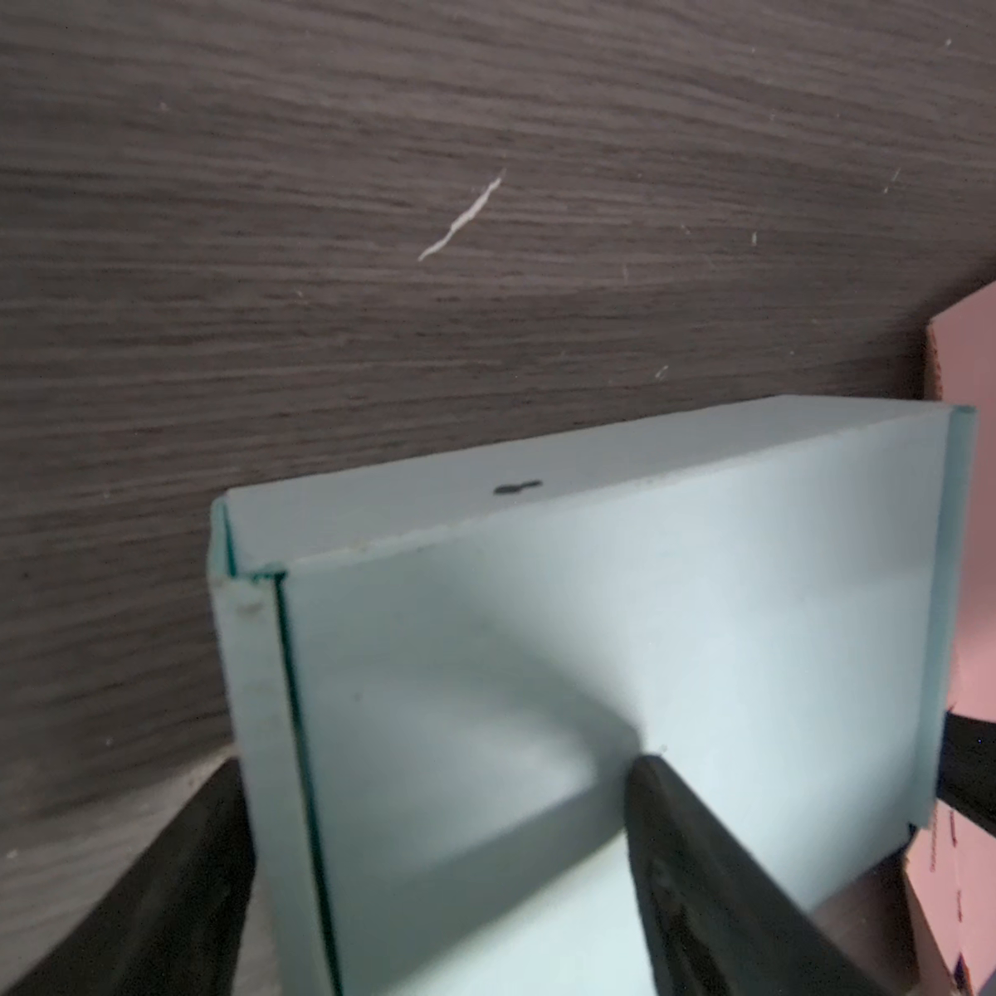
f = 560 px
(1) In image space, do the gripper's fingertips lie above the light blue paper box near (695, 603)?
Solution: No.
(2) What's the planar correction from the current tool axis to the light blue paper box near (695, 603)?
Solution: Aligning the claw with the light blue paper box near (695, 603) in the gripper frame takes 4.4 cm to the right and 2.8 cm up.
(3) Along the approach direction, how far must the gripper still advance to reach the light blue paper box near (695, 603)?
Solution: Looks like 1.3 cm.
